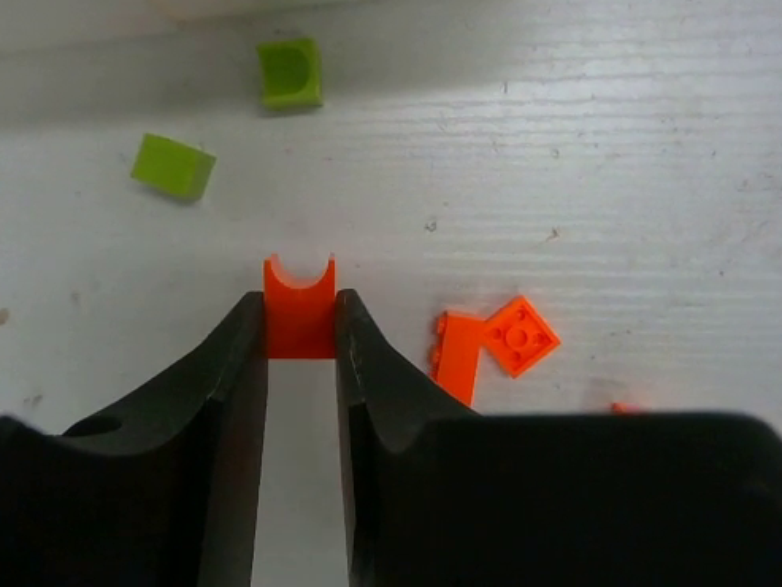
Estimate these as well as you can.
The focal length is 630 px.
If the wrist camera were rolled a half turn about its viewing axis before the shot, which side of the lime-green brick at pixel (172, 167) would the small orange-red plastic brick at pixel (521, 338) appear on, right or left?
Answer:
left
Keeping the lime-green brick at pixel (172, 167) visible while masking the small orange-red plastic brick at pixel (521, 338), from which side of the image should a card slide in: right or left?
Answer:
right
Which is nearer to bumping into the top border of the picture: the lime-green brick at pixel (172, 167) or the small orange-red plastic brick at pixel (521, 338)?
Answer:
the lime-green brick
